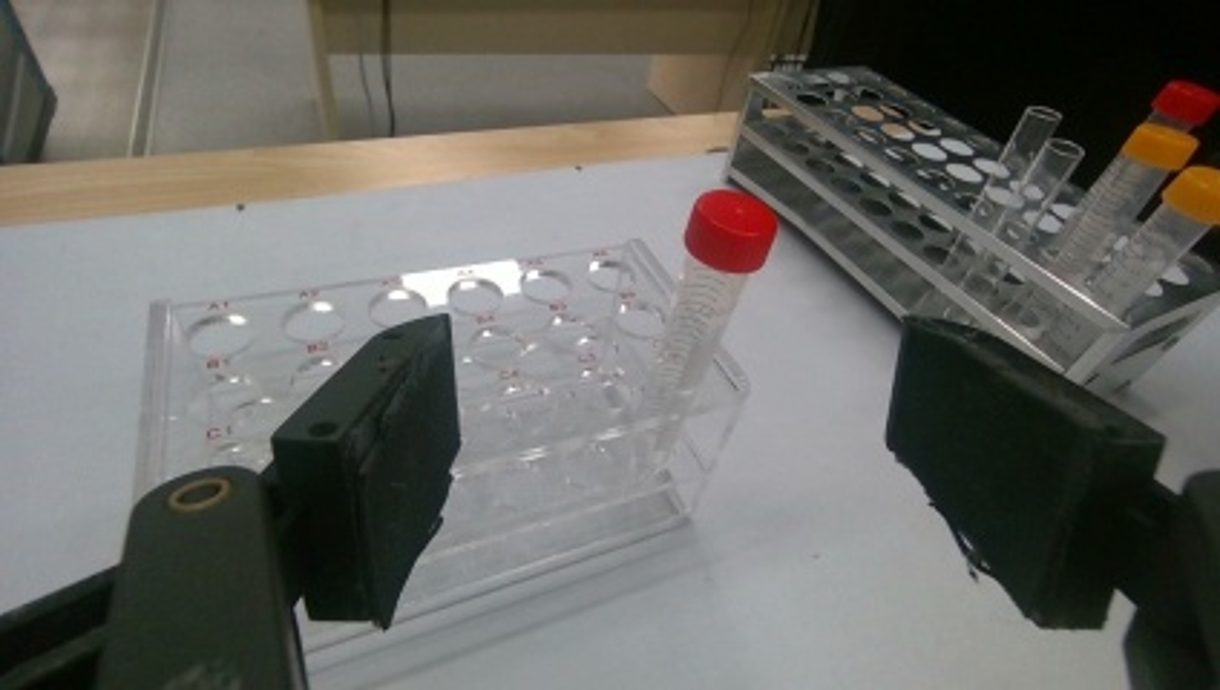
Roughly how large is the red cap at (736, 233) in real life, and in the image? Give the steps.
Actual size ≈ 1.9 cm
Endpoints: (692, 219), (768, 244)
Apparent size = √((768 - 692)² + (244 - 219)²) = 80 px
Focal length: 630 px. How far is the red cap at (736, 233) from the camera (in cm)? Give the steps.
Distance from the camera = focal length × actual size / apparent size = 630 × 1.9 / 80 = 15.0 cm
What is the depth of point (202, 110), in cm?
176.1
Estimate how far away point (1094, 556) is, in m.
0.07
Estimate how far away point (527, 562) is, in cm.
21.1
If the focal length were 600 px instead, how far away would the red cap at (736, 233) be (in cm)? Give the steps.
Distance from the camera = focal length × actual size / apparent size = 600 × 1.9 / 80 = 14.2 cm
